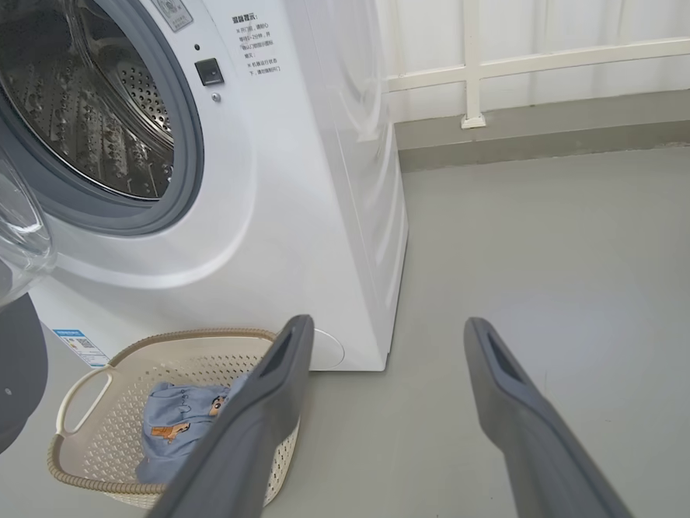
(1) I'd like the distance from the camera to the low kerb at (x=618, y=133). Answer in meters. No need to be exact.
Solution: The camera is 0.94 m from the low kerb at (x=618, y=133).
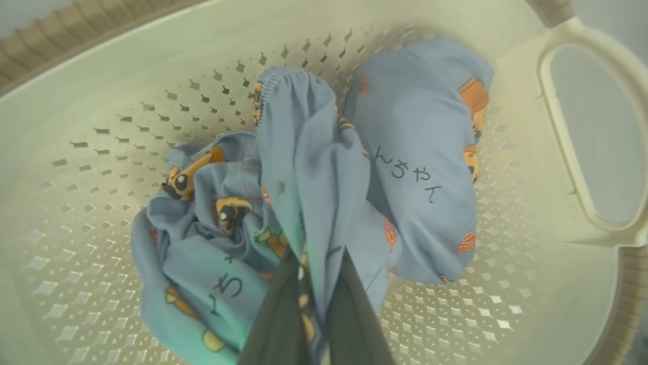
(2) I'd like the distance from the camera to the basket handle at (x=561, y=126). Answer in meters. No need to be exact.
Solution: The camera is 0.11 m from the basket handle at (x=561, y=126).
